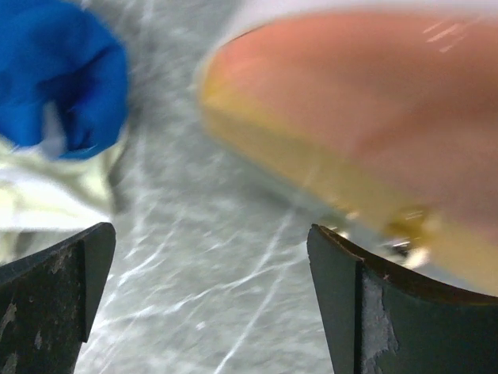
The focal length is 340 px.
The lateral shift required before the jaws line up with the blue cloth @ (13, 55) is 11 cm to the left.
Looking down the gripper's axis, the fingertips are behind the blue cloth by 10 cm.
